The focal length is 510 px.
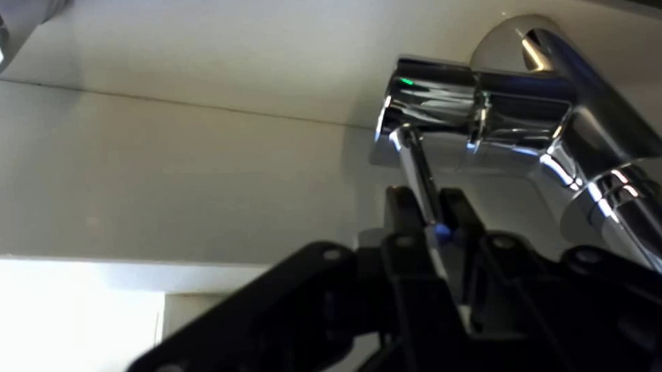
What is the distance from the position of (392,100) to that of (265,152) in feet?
0.258

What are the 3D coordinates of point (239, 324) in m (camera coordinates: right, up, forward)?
(-0.017, -0.026, 0.097)

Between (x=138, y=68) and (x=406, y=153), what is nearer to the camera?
(x=406, y=153)

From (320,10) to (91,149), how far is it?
0.388 ft

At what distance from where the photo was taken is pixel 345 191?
24.5cm

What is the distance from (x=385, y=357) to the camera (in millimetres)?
91

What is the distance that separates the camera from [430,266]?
0.118m

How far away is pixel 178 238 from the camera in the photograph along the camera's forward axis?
7.92 inches

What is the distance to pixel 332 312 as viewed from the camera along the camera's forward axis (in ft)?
0.396

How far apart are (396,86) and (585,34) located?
139mm

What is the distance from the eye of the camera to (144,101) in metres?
0.246

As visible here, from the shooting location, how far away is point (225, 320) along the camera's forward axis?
0.320 ft

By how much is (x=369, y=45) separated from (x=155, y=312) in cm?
15.7

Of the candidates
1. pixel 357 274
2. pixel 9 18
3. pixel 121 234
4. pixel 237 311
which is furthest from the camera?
pixel 121 234

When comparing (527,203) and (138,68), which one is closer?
(138,68)

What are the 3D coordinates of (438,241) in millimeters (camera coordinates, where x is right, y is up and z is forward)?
(31, -16, 149)

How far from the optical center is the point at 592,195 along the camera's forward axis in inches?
7.72
